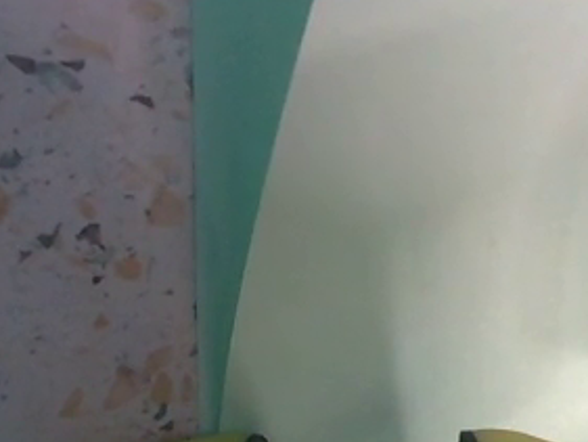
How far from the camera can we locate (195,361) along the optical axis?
89 millimetres

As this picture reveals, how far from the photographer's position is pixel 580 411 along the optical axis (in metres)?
0.112

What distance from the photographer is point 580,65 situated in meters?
0.098

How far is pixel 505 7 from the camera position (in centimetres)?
9.2

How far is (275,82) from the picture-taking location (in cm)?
8.4

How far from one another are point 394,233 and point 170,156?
0.028 metres

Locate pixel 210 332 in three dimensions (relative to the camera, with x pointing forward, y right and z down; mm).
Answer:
(89, -9, 12)

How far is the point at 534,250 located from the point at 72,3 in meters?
0.062

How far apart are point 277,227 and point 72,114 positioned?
0.024 m

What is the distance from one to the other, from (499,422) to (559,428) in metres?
0.010

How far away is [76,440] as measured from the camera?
0.086 meters

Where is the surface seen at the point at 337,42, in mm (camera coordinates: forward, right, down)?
(86, 5, -19)

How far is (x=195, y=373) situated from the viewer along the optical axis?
3.51 inches

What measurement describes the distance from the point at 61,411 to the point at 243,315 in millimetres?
21

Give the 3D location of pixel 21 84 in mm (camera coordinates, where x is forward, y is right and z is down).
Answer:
(76, -25, -13)

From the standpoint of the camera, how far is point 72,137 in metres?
0.079

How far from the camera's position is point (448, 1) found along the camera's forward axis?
89 mm

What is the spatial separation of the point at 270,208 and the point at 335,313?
0.015 meters
